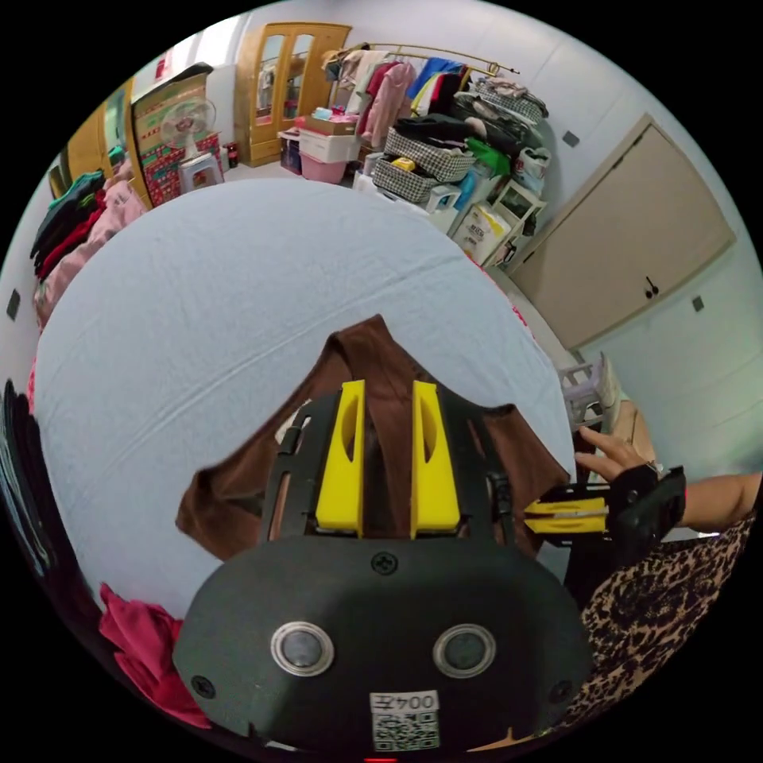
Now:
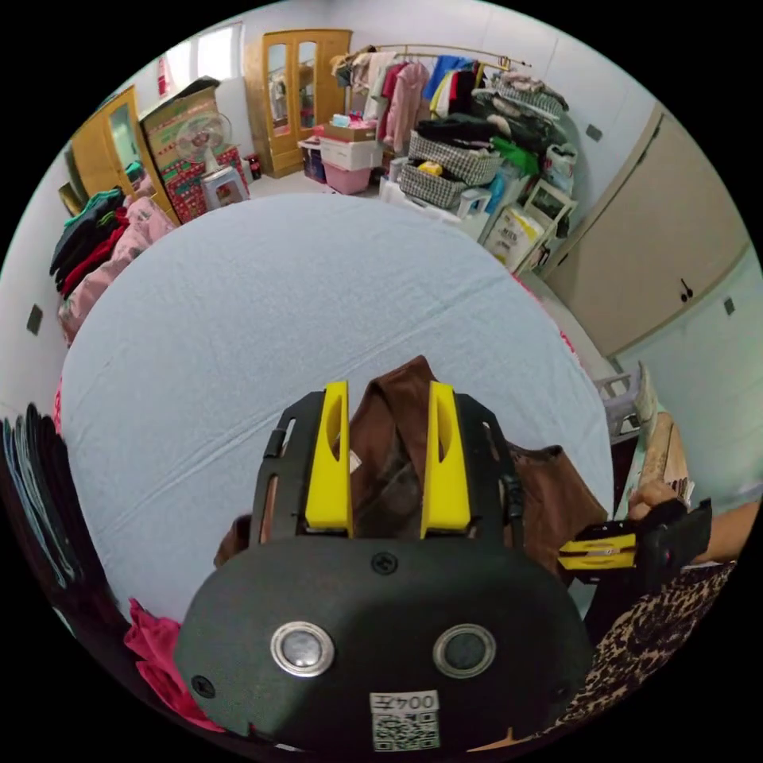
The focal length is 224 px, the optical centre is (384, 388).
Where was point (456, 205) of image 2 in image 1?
[426, 200]
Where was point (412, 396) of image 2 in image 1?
[369, 349]
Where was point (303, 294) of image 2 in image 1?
[271, 263]
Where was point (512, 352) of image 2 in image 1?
[464, 320]
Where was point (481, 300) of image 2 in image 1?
[436, 275]
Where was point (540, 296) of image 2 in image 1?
[505, 291]
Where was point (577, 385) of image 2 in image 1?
[529, 355]
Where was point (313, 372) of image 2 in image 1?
[277, 329]
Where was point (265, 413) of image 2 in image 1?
[229, 367]
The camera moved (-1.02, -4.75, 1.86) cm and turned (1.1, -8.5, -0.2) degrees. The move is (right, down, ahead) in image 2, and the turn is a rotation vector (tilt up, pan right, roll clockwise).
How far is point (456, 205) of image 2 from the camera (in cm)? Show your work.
In image 1: (426, 200)
Lens distortion: too large to triangulate
Depth ≈ 106.6 cm
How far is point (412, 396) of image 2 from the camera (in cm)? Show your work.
In image 1: (369, 349)
Lens distortion: small
Corrected for the turn = (369, 349) rotated by (-1.1, 8.5, 0.2) degrees = (402, 353)
Disparity in y = 353 − 396 = -43 px
Pixels from centre = 353 − 388 = -35 px
Depth = (focal length × move down − pixels from centre × move ahead) / disparity = (224 × (-4.75) − (-35) × 1.86) / (-43) = (-1064 − (-65.1)) / (-43) = -998.9 / (-43) = 23.2 cm
